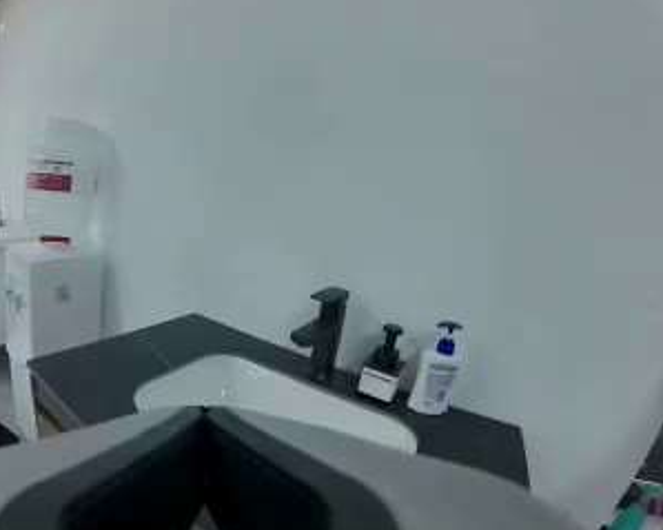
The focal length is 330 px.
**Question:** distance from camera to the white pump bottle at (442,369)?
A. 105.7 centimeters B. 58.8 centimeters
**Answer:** B

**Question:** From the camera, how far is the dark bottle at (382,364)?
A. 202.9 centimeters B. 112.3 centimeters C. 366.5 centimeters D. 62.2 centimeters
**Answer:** D

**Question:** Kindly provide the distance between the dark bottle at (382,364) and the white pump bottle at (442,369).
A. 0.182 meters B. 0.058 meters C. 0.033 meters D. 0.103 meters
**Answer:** D

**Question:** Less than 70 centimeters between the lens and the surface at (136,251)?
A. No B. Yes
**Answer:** A

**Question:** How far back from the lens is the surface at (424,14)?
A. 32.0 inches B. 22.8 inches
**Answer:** B

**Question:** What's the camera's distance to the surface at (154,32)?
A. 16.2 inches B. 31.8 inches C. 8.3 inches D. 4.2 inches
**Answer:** B

